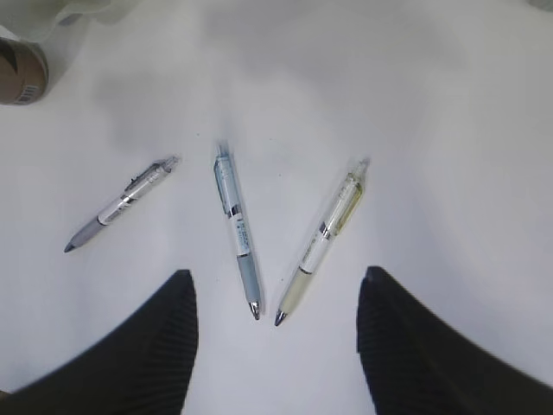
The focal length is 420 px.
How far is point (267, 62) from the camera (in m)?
0.333
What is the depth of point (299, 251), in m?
0.340
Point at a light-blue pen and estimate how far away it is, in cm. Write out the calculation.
Position in the image: (225, 176)
Edge pixels: (218, 146), (258, 318)
Span in pixels = √((258 - 218)² + (318 - 146)²) = 177 px
Actual span ≈ 14.6 cm
Depth = focal length · actual span / span in pixels = 420 · 14.6 / 177 = 34.6 cm
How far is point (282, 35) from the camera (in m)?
0.328
